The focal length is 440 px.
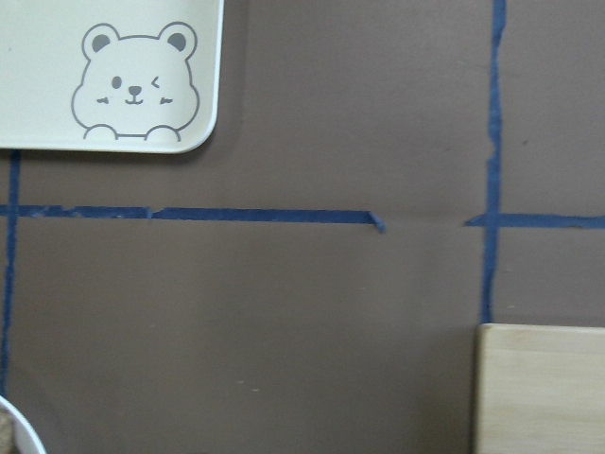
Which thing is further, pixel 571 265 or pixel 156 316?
pixel 156 316

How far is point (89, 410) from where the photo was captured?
1.197 ft

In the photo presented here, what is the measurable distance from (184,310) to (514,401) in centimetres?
26.0

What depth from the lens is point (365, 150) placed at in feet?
1.14

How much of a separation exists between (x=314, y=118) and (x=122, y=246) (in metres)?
0.19

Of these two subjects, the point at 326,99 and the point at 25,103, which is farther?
the point at 25,103

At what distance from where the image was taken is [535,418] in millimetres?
311

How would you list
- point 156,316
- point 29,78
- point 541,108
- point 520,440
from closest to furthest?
point 520,440
point 541,108
point 156,316
point 29,78

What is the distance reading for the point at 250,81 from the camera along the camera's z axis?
0.36 meters

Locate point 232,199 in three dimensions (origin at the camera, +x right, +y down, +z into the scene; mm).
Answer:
(-59, -22, 359)

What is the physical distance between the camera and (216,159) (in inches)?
14.27

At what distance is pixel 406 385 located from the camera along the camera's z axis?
0.33m

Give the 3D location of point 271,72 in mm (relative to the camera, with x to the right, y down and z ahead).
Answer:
(-26, -126, 360)

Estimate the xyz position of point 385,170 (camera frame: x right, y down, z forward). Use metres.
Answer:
(0.064, -0.043, 0.345)

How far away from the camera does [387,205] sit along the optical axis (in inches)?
13.52

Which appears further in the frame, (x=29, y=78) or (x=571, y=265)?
(x=29, y=78)

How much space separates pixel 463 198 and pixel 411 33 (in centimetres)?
13.7

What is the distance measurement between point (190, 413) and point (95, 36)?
0.33 m

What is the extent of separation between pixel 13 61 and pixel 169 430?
351 mm

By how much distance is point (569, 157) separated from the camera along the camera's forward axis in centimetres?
32.8

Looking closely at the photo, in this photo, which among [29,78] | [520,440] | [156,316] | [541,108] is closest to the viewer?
[520,440]

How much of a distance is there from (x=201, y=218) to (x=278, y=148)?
86 mm

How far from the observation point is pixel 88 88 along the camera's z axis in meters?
0.38
